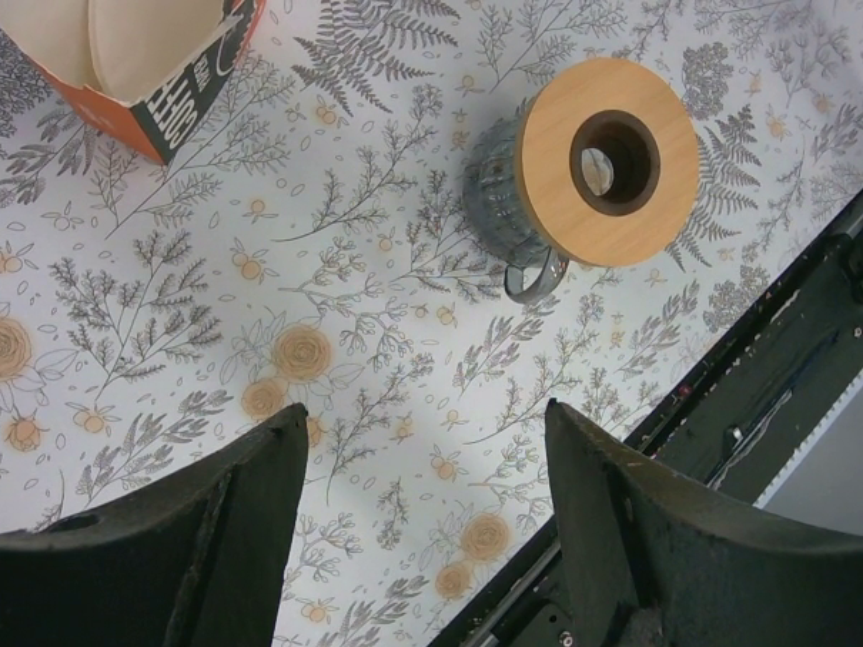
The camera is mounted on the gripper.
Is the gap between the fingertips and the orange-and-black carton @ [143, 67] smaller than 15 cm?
No.

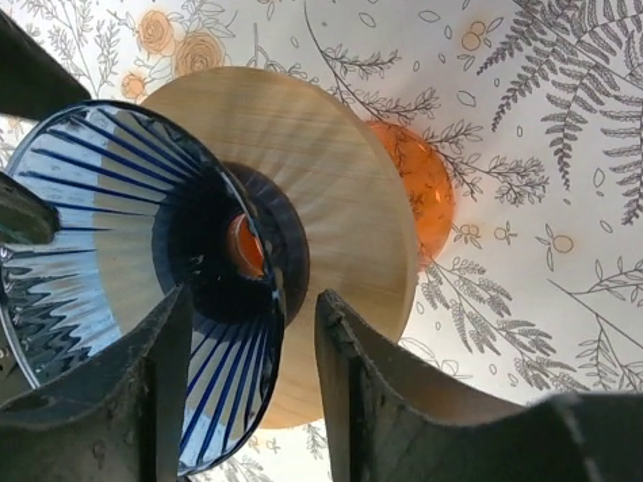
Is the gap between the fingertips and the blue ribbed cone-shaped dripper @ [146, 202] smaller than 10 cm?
Yes.

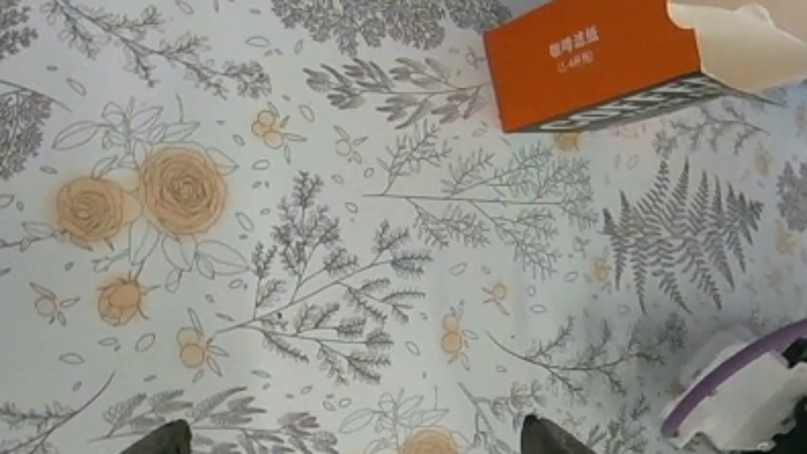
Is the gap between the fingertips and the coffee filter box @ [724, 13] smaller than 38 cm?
Yes.

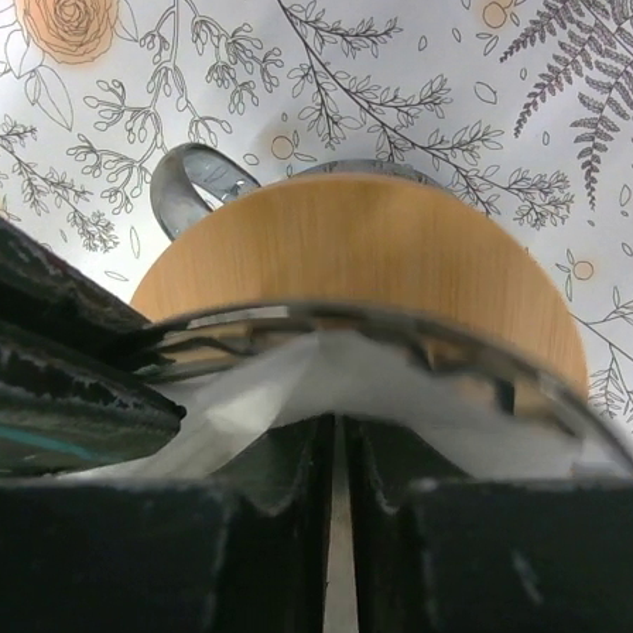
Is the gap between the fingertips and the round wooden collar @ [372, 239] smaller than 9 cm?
Yes.

